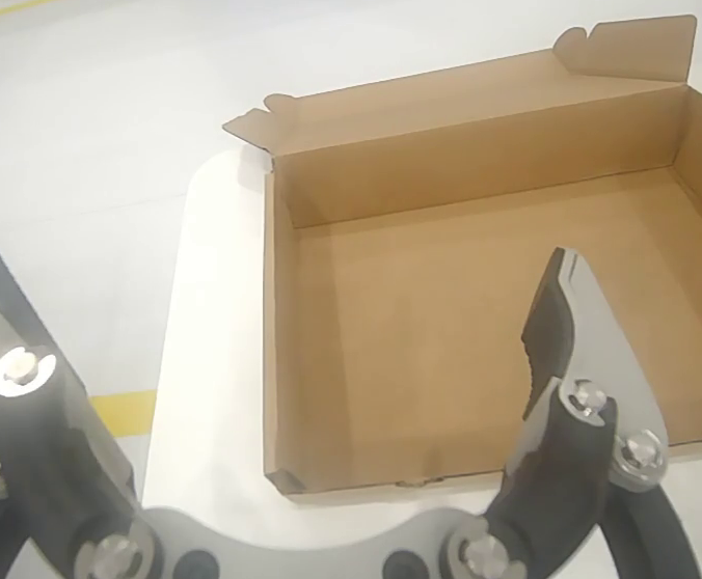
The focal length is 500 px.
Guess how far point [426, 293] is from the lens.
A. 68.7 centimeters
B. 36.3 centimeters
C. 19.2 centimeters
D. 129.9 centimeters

B

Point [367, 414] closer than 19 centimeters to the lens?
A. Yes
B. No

B

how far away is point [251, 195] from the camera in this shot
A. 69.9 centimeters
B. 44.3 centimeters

B

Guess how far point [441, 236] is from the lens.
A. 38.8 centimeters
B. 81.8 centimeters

A

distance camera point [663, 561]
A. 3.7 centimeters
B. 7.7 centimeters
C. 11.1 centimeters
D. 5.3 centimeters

B

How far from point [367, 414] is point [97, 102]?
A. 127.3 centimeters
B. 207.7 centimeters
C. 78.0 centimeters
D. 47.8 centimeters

B

